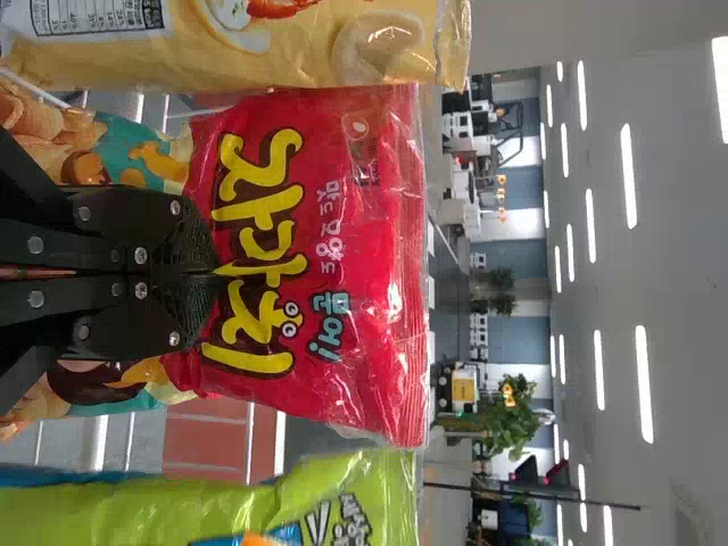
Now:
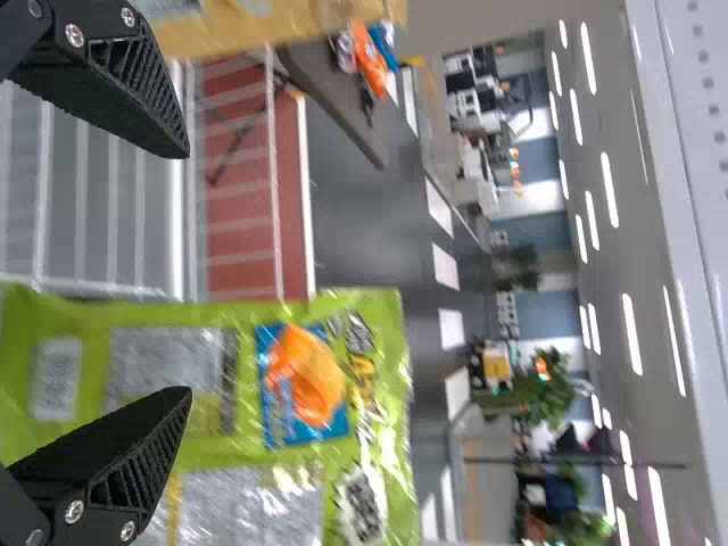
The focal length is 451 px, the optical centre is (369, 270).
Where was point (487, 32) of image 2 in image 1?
[492, 60]
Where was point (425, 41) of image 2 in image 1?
hidden
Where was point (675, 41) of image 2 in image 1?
out of view
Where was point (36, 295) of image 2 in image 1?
out of view
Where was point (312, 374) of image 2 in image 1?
out of view
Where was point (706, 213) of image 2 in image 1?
out of view
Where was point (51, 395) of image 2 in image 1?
out of view
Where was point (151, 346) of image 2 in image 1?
out of view
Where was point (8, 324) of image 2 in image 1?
out of view
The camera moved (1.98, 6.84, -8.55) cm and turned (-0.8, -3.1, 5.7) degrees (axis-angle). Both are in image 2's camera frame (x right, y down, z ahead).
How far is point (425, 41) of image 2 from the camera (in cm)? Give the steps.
Match in image 1: hidden, so can't triangulate
Depth ≈ 217.2 cm
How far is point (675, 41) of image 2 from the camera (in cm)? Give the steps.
Match in image 1: out of view, so can't triangulate
Depth ≈ 25.2 cm
